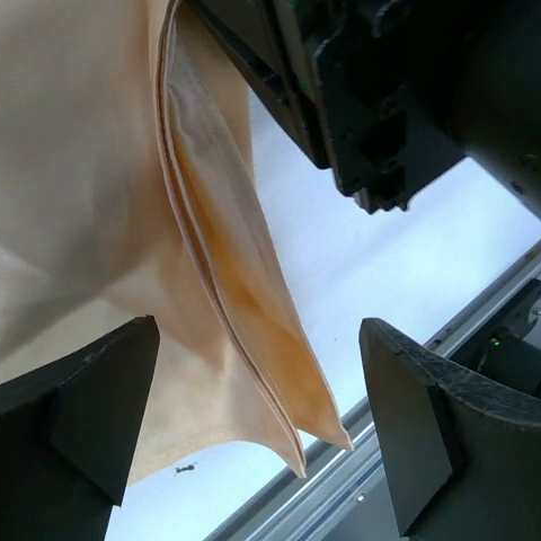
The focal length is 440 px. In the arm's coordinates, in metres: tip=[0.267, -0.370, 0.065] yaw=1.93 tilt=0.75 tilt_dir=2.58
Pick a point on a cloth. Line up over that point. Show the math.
Cloth: pixel (85, 202)
Going straight down, the gripper lands at: (191, 274)
Offset right in the picture ≈ -0.035 m
Offset up in the picture ≈ 0.037 m
Picture right, in the arm's axes = (cos(yaw), sin(yaw)) = (cos(1.93), sin(1.93)) = (-0.352, 0.936)
Picture up, in the arm's axes = (-sin(yaw), cos(yaw)) = (-0.936, -0.352)
Move = offset right × picture right + offset up × picture up = -0.035 × (-0.352, 0.936) + 0.037 × (-0.936, -0.352) = (-0.022, -0.046) m
Goal = tip + move = (0.267, -0.370) + (-0.022, -0.046) = (0.245, -0.416) m
Length of the move = √((-0.022)² + (-0.046)²) = 0.051 m
Already lined up (within 0.02 m)? 0.051 ≥ 0.02, so no
